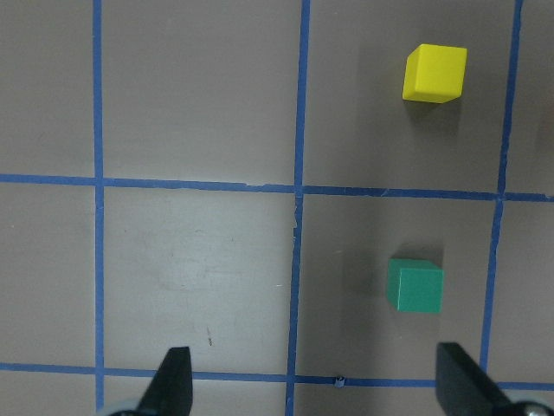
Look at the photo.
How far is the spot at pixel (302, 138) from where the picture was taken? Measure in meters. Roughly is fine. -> Approximately 0.48 m.
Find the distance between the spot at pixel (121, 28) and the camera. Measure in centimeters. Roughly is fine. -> Around 46 cm.
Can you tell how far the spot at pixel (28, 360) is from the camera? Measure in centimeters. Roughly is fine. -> That's 50 cm.
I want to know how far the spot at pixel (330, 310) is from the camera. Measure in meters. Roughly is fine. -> Close to 0.50 m.
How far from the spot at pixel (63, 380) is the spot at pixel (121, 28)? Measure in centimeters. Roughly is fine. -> Approximately 44 cm.
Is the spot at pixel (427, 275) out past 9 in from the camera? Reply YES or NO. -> YES
